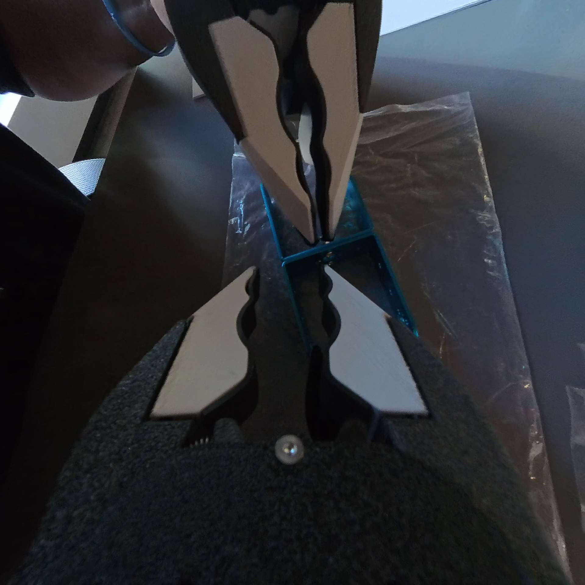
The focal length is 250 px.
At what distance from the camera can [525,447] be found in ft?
0.39

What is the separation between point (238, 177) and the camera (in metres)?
0.20

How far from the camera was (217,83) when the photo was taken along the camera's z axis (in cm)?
10.5

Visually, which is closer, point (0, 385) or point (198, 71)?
point (198, 71)

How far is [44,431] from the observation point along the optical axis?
17.4 cm

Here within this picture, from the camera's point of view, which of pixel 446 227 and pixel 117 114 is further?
pixel 117 114

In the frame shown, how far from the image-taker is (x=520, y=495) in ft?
0.16

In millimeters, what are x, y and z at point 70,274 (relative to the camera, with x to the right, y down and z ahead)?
(-189, -15, 209)

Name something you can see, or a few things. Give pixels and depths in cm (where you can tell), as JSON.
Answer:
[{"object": "large clear plastic bag", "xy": [443, 221]}, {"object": "blue band", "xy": [130, 37]}, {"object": "blue metal H-shaped bracket", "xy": [335, 253], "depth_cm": 14.8}]

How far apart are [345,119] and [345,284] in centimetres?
8.2

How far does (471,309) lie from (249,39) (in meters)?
0.17

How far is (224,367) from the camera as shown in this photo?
0.07 metres

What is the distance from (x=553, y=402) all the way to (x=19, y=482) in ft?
1.07

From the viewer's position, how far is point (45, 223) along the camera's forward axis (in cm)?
20.8

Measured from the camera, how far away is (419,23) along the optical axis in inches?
7.85

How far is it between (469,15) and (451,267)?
0.691ft

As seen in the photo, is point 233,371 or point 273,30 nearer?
point 233,371

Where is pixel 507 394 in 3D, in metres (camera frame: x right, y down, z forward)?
(0.110, 0.052, 0.125)
